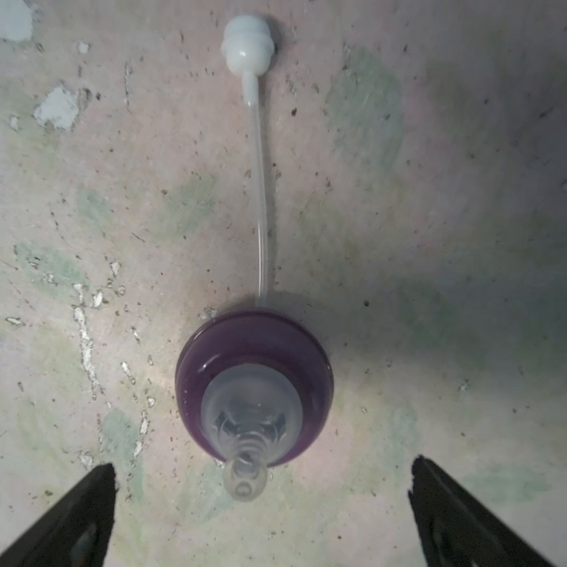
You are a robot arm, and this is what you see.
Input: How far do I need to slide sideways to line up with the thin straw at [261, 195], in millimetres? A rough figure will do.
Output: 1 mm right
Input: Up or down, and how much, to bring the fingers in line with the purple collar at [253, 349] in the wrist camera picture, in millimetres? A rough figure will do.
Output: 16 mm up
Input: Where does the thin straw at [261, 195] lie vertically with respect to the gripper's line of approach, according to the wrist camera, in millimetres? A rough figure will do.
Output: 62 mm up
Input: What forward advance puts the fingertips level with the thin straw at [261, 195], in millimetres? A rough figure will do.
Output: 76 mm
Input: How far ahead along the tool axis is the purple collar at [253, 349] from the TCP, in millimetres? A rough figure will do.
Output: 37 mm
